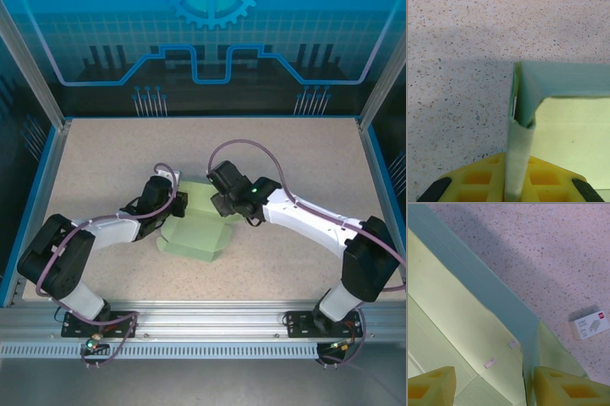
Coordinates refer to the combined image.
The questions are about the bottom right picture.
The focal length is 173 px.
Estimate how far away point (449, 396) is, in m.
0.082
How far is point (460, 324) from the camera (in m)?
0.162
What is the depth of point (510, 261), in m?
0.264
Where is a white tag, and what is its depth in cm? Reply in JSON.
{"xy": [590, 323], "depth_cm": 25.5}
